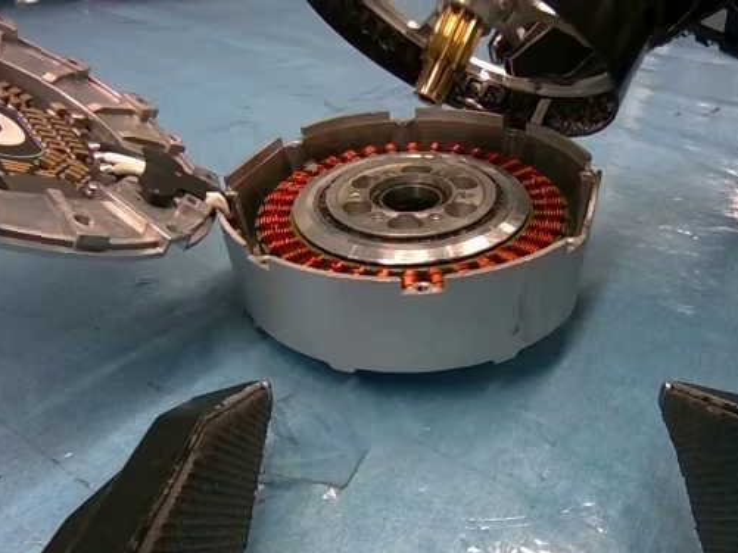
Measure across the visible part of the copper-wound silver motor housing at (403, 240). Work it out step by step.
Real size: about 8.2 cm
Opposite edges: (226, 240), (587, 240)
Size in pixels = 587 - 226 = 361 px
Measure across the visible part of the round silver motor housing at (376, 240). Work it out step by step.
Real size: about 8.1 cm
Opposite edges: (226, 240), (585, 240)
Size in pixels = 585 - 226 = 359 px
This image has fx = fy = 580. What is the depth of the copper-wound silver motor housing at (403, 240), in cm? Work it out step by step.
Distance = focal length * real size / size in pixels = 580 * 8.2 / 361 = 13.2 cm
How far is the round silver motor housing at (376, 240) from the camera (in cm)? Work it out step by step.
Distance = focal length * real size / size in pixels = 580 * 8.1 / 359 = 13.1 cm
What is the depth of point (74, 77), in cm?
13.3
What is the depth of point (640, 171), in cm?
24.0
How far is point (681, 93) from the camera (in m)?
0.327
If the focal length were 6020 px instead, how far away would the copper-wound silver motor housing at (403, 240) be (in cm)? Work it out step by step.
Distance = focal length * real size / size in pixels = 6020 * 8.2 / 361 = 136.7 cm
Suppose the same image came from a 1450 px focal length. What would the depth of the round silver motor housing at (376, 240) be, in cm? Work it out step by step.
Distance = focal length * real size / size in pixels = 1450 * 8.1 / 359 = 32.7 cm
